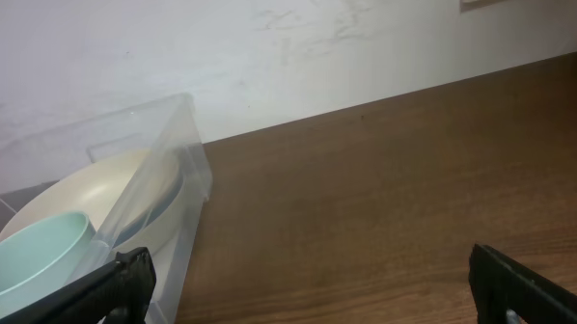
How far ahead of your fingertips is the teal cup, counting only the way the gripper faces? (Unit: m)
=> 0.108
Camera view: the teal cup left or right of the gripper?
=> left
